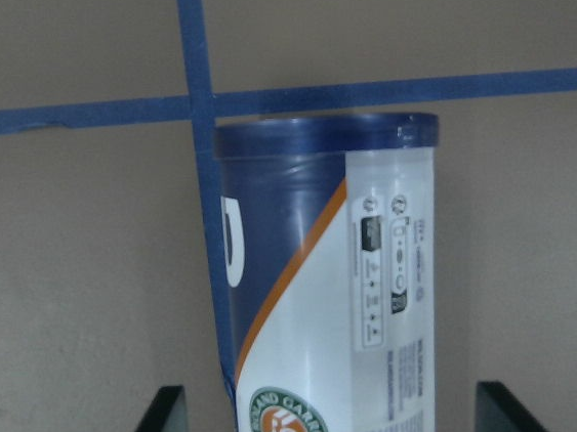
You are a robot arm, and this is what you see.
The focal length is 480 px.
[request] I want to know how far the surface at x=73, y=157 is from the camera. (Unit: centimetres)
[reply] 19.4 cm
[request] Depth check: which is nearer the camera, the surface at x=337, y=159 or the surface at x=163, y=295?
[reply] the surface at x=337, y=159
[request] i need the depth for the surface at x=203, y=416
(Unit: centimetres)
[reply] 21.5 cm
[request] The surface at x=312, y=342 — depth, in centimetres?
[reply] 14.3 cm
[request] What's the camera's distance to the surface at x=321, y=220, in centimetres?
[reply] 13.5 cm
[request] Checking: how far is the surface at x=483, y=94 from my camera right now, in centimetres?
[reply] 20.2 cm
[request] What is the distance between the surface at x=337, y=159 and the surface at x=312, y=342, measured point to point, in centimetres?
[reply] 5.5 cm
